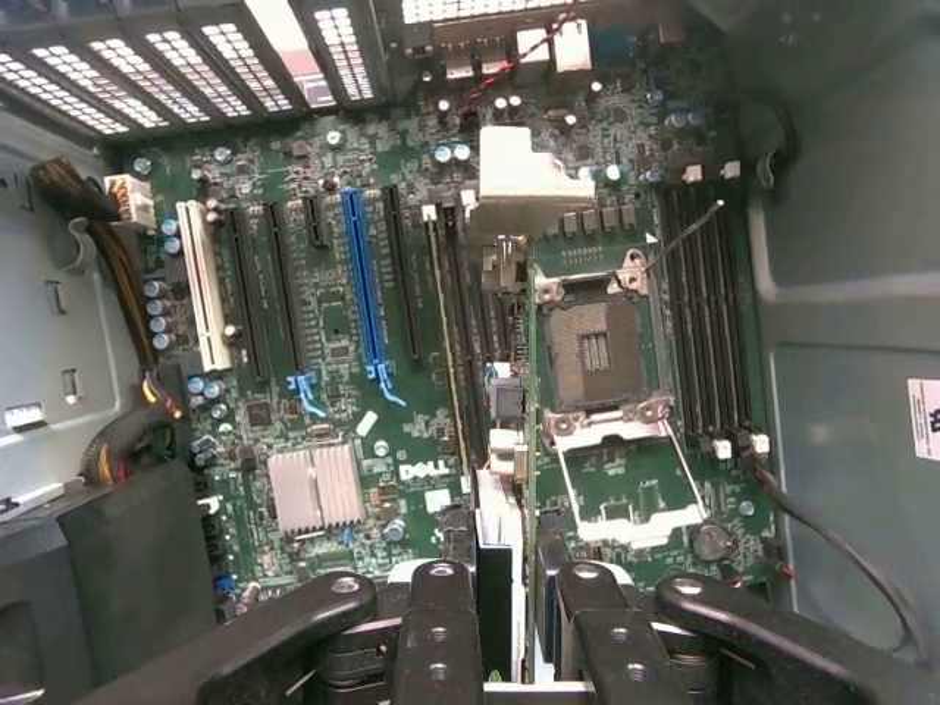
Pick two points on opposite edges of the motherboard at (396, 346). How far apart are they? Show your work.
Actual size ≈ 30.7 cm
Endpoints: (184, 372), (753, 304)
Size in pixels = √((753 - 184)² + (372 - 304)²) = 573 px
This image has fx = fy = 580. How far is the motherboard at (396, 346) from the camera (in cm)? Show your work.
Depth = focal length × actual size / size in pixels = 580 × 30.7 / 573 = 31.1 cm
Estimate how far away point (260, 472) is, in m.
0.309
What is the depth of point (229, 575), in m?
0.311
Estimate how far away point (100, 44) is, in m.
0.205
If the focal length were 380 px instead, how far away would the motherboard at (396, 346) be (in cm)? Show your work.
Depth = focal length × actual size / size in pixels = 380 × 30.7 / 573 = 20.4 cm
